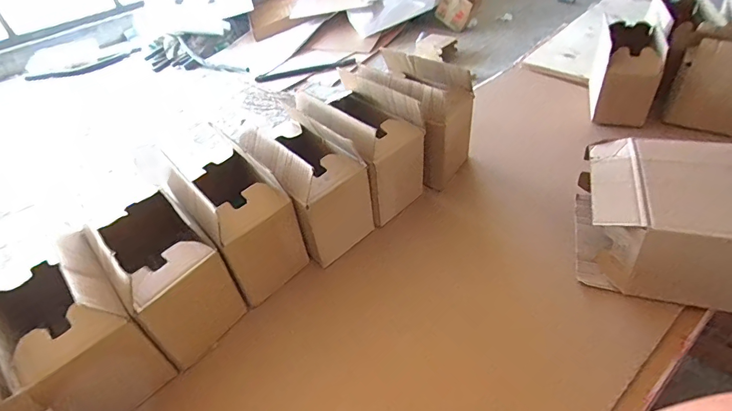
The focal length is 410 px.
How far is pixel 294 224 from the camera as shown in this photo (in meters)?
0.68

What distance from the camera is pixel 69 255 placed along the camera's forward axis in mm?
542

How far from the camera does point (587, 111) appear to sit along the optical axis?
3.690 feet

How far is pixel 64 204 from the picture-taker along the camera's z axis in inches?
74.55

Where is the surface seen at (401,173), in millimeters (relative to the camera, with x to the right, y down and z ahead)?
(74, -68, 859)

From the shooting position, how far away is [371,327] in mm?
770

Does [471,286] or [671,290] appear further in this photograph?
[471,286]

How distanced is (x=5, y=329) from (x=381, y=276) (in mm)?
563

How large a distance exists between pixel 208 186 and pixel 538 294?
60.7 cm

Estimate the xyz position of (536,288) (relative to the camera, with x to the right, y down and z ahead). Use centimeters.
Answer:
(30.2, 14.6, 72.2)

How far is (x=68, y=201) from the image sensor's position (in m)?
1.91

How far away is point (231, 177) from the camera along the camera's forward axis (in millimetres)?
732

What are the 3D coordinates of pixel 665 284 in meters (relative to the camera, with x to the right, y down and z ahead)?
(0.442, 0.117, 0.602)

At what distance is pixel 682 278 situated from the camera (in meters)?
0.59

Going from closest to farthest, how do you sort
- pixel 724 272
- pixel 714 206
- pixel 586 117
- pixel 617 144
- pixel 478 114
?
pixel 724 272, pixel 714 206, pixel 617 144, pixel 586 117, pixel 478 114

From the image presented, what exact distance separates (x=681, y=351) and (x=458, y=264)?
345 millimetres

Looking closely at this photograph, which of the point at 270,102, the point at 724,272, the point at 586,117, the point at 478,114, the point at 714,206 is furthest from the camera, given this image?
the point at 270,102

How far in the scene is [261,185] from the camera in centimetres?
65.2

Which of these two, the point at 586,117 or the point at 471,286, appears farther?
the point at 586,117

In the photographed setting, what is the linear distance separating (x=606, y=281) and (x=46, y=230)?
7.289 ft

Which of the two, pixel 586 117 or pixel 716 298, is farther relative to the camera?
pixel 586 117

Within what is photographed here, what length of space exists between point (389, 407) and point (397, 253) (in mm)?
276

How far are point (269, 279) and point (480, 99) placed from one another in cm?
109.7
